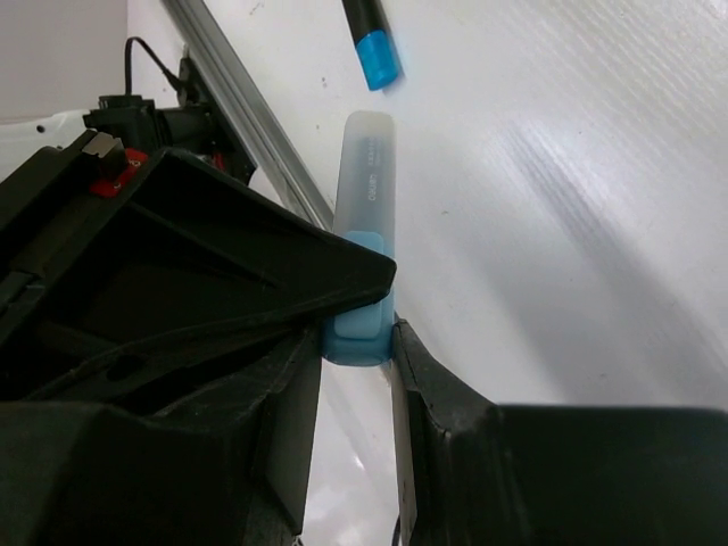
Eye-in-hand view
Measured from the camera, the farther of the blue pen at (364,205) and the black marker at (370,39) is the black marker.
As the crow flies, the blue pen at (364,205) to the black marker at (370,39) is 20.4 cm.
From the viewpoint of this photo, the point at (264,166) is 49.8 cm away.
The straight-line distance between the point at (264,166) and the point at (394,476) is 36.7 cm.
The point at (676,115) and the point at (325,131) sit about 27.5 cm from each other.
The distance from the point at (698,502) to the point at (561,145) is 24.5 cm.
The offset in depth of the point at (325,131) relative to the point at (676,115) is 20.0 cm.
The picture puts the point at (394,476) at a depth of 47.7 cm.
